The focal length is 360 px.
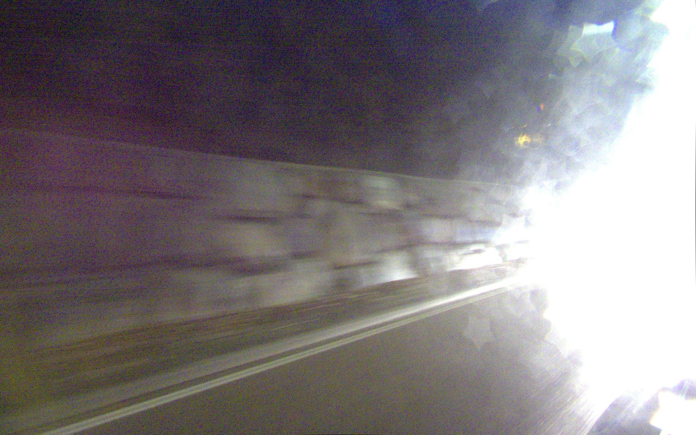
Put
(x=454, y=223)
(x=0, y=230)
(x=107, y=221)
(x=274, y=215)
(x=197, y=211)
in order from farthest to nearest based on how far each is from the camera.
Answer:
(x=454, y=223) → (x=274, y=215) → (x=197, y=211) → (x=107, y=221) → (x=0, y=230)

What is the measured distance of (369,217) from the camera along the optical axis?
674 centimetres

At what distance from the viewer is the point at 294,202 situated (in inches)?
225

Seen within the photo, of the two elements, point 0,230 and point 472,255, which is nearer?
point 0,230

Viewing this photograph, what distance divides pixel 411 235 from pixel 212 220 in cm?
418

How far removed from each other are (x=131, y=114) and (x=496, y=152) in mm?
16765

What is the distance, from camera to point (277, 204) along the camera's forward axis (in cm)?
542

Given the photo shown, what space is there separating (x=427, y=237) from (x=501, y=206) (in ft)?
12.4

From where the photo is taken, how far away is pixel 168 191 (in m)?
4.49

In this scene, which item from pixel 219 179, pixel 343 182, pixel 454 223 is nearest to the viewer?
pixel 219 179

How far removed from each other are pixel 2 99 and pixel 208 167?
15.0ft

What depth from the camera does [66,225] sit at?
375 centimetres

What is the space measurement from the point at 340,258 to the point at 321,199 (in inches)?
40.1

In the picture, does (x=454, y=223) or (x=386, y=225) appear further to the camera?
(x=454, y=223)

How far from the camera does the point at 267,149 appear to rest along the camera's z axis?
950 centimetres

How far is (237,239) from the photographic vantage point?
16.0 ft

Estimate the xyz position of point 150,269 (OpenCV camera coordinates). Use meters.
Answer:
(-2.27, 0.63, 4.23)

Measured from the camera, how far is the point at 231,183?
16.4ft

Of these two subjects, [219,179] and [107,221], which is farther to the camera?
[219,179]

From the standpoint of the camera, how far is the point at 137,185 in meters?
4.26

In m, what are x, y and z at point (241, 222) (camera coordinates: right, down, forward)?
(-1.45, 0.13, 5.10)

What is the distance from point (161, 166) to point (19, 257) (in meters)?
1.63

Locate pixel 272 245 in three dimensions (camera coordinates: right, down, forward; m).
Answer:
(-1.04, 0.46, 5.29)
